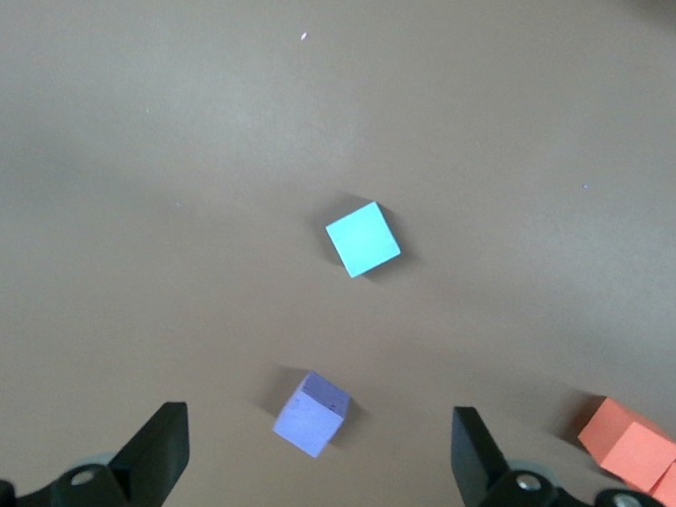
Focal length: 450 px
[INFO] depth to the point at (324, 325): 0.549 meters
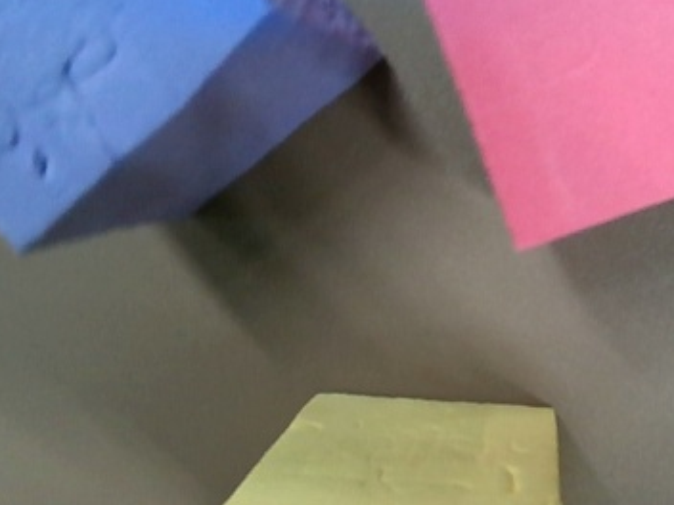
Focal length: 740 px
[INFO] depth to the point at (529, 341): 0.166 meters
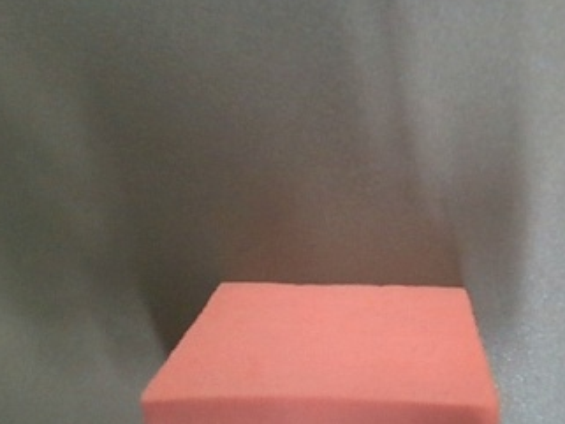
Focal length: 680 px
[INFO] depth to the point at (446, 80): 0.153 meters
